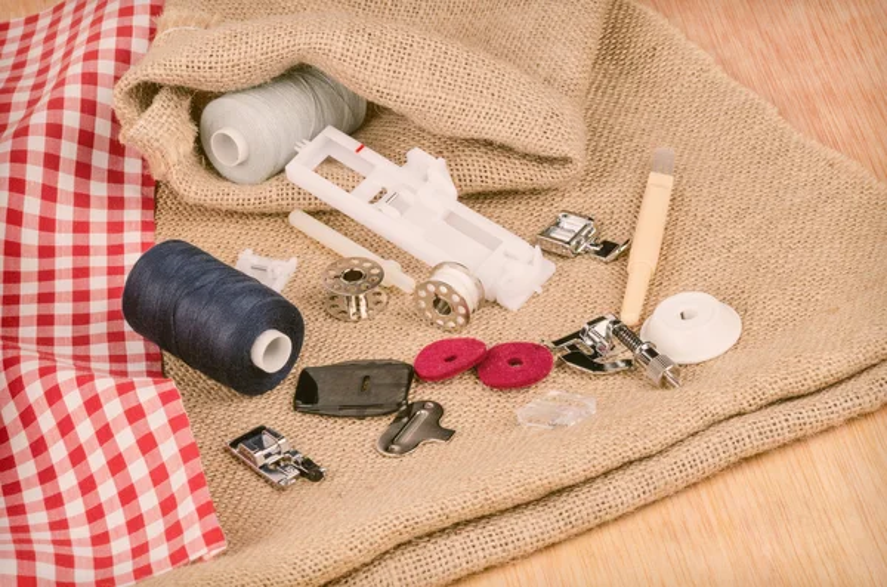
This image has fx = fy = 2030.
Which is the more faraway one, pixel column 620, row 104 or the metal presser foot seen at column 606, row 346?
Pixel column 620, row 104 is further away.
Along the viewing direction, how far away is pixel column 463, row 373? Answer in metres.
It's roughly 0.653 metres from the lens.
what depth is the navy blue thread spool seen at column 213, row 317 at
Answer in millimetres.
It's about 650 millimetres away.
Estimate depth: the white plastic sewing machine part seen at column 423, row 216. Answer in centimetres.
Its depth is about 70.5 centimetres.
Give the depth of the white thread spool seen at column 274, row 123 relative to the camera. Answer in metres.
Approximately 0.713 metres.
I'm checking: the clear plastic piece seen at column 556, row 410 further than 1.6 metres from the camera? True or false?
false
